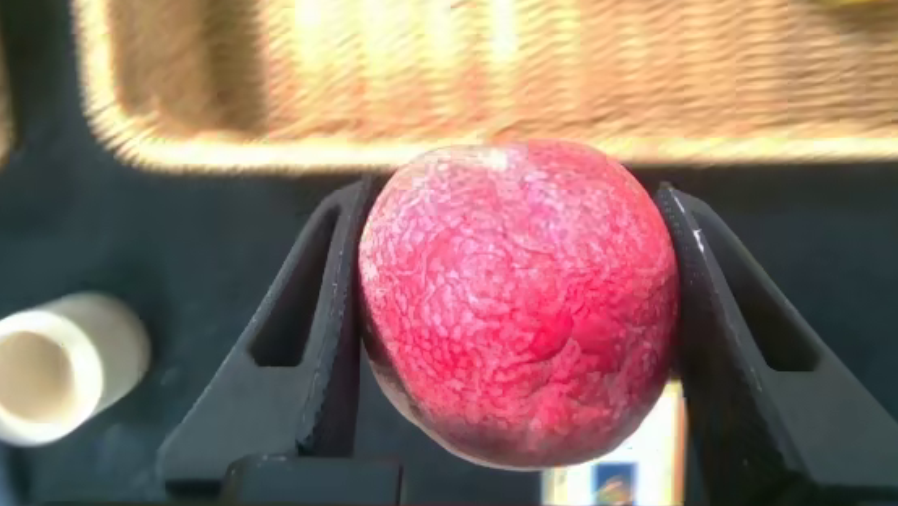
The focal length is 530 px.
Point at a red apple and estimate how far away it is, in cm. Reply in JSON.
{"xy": [517, 255], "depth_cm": 8.5}
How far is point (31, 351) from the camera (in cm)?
23.8
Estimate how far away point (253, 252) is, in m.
0.249
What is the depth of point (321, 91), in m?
0.237
